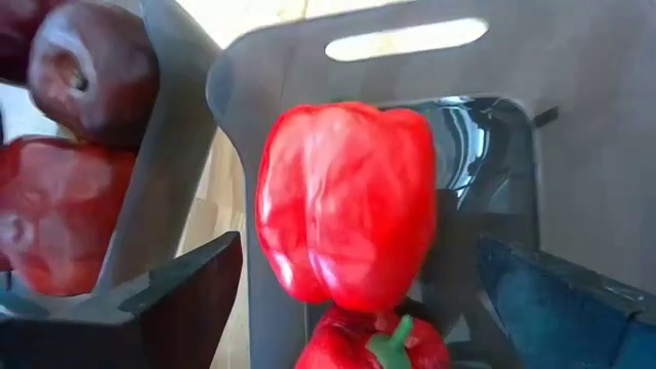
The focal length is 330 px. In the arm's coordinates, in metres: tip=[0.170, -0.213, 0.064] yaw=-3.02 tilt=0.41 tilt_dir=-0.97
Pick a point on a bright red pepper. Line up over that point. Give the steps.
Bright red pepper: at (343, 195)
Going straight down, the gripper lands at: (361, 245)
Error right in the picture ≈ -0.005 m
Error up in the picture ≈ 0.016 m
Picture right, in the arm's axes = (cos(yaw), sin(yaw)) = (cos(-3.02), sin(-3.02)) = (-0.993, -0.121)
Picture up, in the arm's axes = (-sin(yaw), cos(yaw)) = (0.121, -0.993)
Move = error right · picture right + error up · picture up = -0.005 · (-0.993, -0.121) + 0.016 · (0.121, -0.993) = (0.007, -0.015) m
New position = tip + move = (0.170, -0.213) + (0.007, -0.015) = (0.177, -0.228) m
Length of the move = √(0.007² + (-0.015)²) = 0.017 m
Already lined up (within 0.02 m)? 0.017 < 0.02, so yes
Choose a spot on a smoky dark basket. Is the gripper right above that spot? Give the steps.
Smoky dark basket: at (574, 123)
Going straight down, the gripper lands at: (361, 245)
Error right in the picture ≈ 0.097 m
Error up in the picture ≈ 0.052 m
Picture right, in the arm's axes = (cos(yaw), sin(yaw)) = (cos(-3.02), sin(-3.02)) = (-0.993, -0.121)
Picture up, in the arm's axes = (-sin(yaw), cos(yaw)) = (0.121, -0.993)
Move = error right · picture right + error up · picture up = 0.097 · (-0.993, -0.121) + 0.052 · (0.121, -0.993) = (-0.090, -0.063) m
New position = tip + move = (0.170, -0.213) + (-0.090, -0.063) = (0.080, -0.276) m
Length of the move = √((-0.090)² + (-0.063)²) = 0.110 m
Lined up (within 0.02 m)? 0.110 ≥ 0.02, so no
